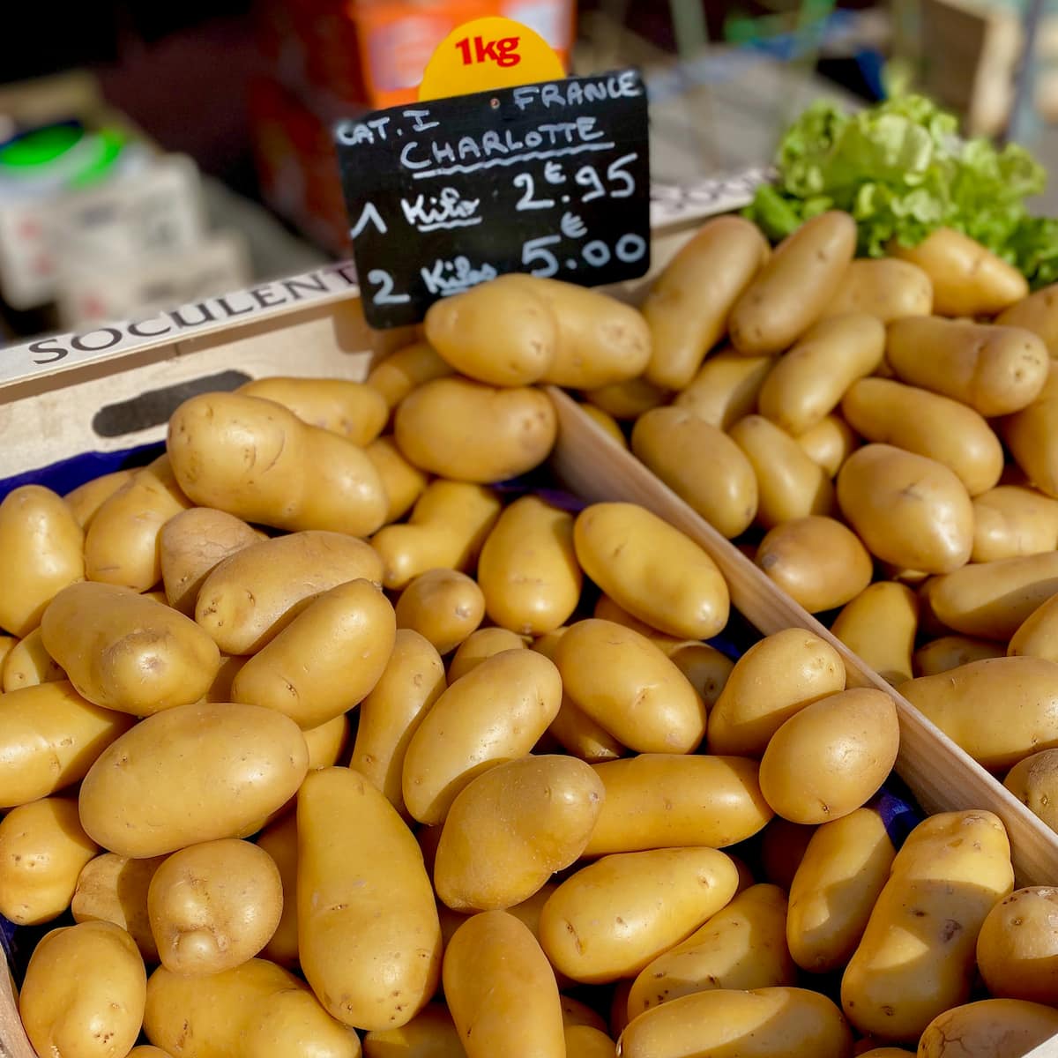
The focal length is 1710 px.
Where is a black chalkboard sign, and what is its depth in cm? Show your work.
Location: (497, 190)
Endpoints: (351, 227), (647, 154)
Size in pixels = sqrt((647 - 351)**2 + (227 - 154)**2) = 305 px
Actual size ~ 14.6 cm
Distance = focal length * actual size / size in pixels = 1710 * 14.6 / 305 = 81.9 cm
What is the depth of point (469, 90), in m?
0.804
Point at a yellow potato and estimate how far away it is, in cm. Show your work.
Location: (363, 904)
Endpoints: (335, 768), (388, 1026)
Size in pixels = sqrt((388 - 335)**2 + (1026 - 768)**2) = 263 px
Actual size ~ 9.6 cm
Distance = focal length * actual size / size in pixels = 1710 * 9.6 / 263 = 62.4 cm
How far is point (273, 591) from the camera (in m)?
0.680
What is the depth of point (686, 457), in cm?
78.2
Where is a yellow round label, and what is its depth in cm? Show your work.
Location: (488, 59)
Endpoints: (425, 70), (550, 48)
Size in pixels = sqrt((550 - 425)**2 + (70 - 48)**2) = 127 px
Actual size ~ 5.9 cm
Distance = focal length * actual size / size in pixels = 1710 * 5.9 / 127 = 79.4 cm
